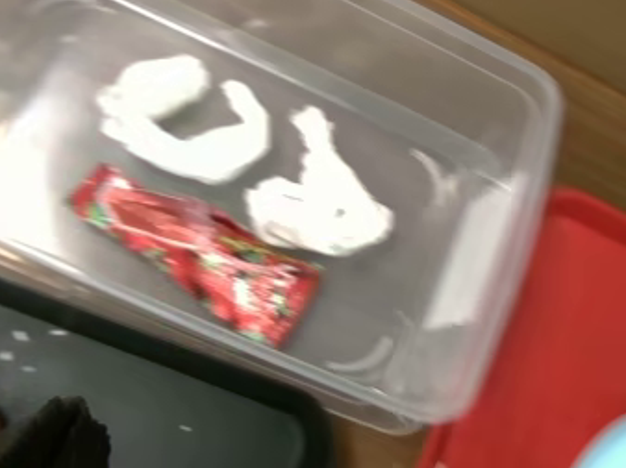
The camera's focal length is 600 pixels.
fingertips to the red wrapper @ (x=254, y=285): 23.9 centimetres
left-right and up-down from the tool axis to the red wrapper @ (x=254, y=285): 7.4 centimetres left, 10.3 centimetres down
